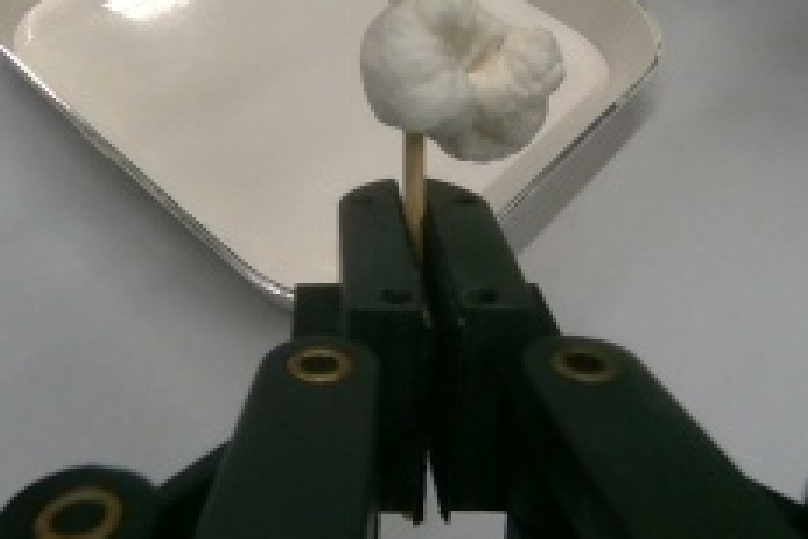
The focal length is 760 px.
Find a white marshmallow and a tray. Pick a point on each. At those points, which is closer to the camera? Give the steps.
White marshmallow: at (501, 78), depth: about 8.8 cm
Tray: at (152, 5), depth: about 22.2 cm
Comparison: 8.8 < 22.2
Answer: white marshmallow
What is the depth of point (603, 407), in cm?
6.3
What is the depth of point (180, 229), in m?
0.18
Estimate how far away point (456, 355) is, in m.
0.08
